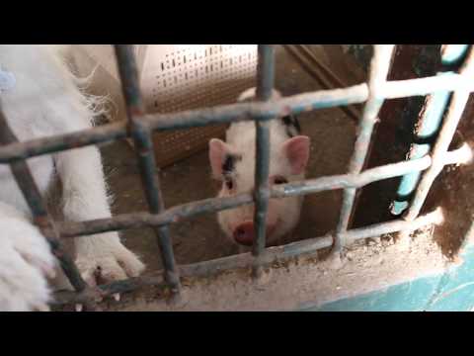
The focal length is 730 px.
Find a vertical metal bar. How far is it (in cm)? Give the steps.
Location: (146, 155)
Edges: (120, 44), (176, 292)
Apparent size = √((176 - 120)² + (292 - 44)²) = 254 px
True size ≈ 21.8 cm
Depth = focal length · true size / apparent size = 730 · 21.8 / 254 = 62.7 cm
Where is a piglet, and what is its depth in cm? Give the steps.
Location: (243, 175)
Edges: (247, 248), (275, 90)
Apparent size = √((275 - 247)² + (248 - 90)²) = 160 px
True size ≈ 22.2 cm
Depth = focal length · true size / apparent size = 730 · 22.2 / 160 = 101.3 cm
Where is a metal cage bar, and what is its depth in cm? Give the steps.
Location: (247, 198)
Edges: (60, 233), (469, 156)
Apparent size = √((469 - 60)² + (233 - 156)²) = 416 px
True size ≈ 39.5 cm
Depth = focal length · true size / apparent size = 730 · 39.5 / 416 = 69.3 cm
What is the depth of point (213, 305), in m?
0.76
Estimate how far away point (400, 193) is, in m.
0.80
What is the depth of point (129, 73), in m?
0.60
